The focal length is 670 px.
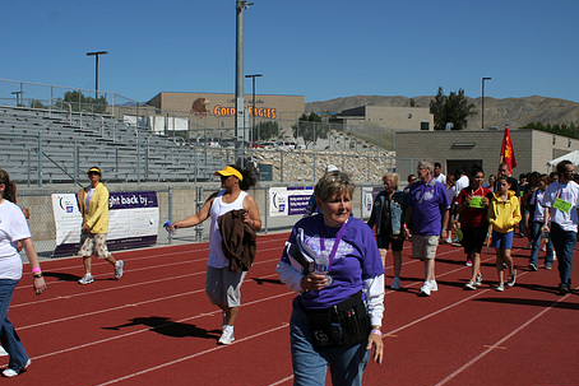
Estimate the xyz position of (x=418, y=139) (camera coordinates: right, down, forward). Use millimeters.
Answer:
(9613, -3973, 49724)

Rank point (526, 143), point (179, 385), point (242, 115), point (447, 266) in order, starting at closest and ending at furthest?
point (179, 385)
point (447, 266)
point (242, 115)
point (526, 143)

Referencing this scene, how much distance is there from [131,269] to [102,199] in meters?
2.34

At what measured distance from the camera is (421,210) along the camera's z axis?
1045 cm

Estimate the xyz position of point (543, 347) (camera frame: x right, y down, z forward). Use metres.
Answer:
(2.86, 1.74, 7.47)

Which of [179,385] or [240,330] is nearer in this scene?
[179,385]

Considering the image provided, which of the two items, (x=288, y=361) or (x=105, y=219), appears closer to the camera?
(x=288, y=361)

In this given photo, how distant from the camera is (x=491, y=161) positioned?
4671cm

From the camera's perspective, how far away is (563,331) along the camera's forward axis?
8.20 m

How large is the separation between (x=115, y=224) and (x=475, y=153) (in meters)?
36.2

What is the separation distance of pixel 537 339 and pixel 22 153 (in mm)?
18096

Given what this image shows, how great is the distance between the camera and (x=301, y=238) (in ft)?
13.3

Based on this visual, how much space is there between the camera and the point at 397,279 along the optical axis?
11112 mm

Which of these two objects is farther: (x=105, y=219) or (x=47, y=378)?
(x=105, y=219)

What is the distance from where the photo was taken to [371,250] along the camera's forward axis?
4.06 m

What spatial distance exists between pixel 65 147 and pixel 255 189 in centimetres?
707

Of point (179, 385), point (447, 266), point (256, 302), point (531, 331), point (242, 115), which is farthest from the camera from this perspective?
point (242, 115)

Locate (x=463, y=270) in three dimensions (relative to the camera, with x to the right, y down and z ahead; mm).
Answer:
(3552, 1588, 13600)

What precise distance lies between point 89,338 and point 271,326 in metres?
2.20

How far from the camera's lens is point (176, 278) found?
12474 mm

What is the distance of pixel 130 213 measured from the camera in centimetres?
1625

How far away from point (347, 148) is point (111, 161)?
24882 mm

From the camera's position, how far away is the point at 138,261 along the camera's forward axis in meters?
14.5
